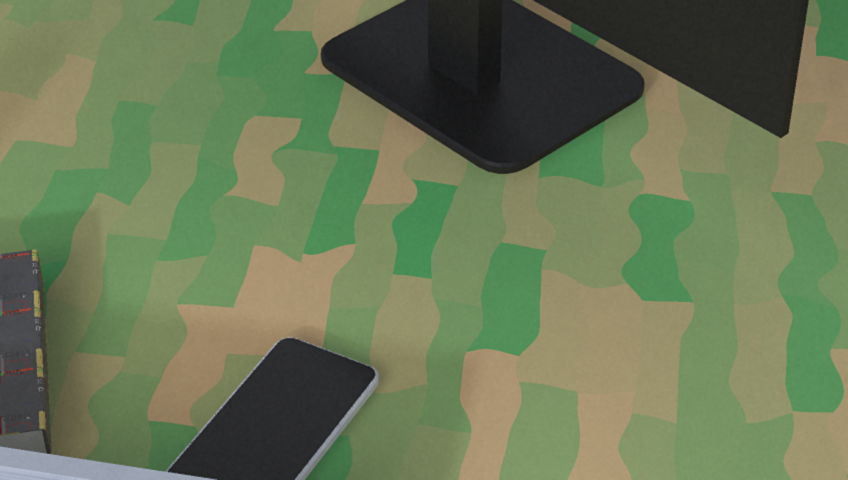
What's the depth of the point at (263, 380) in this frame in feet?
3.8 feet.
From where this photo was taken, how far away is the point at (712, 425) in feet?
3.8 feet.
Find the distance between the point at (152, 261) and the point at (833, 326). Use feet.
1.5 feet.
Find the real distance, not the image one, between the point at (448, 31) and the point at (308, 450). Use feet.
1.3 feet.
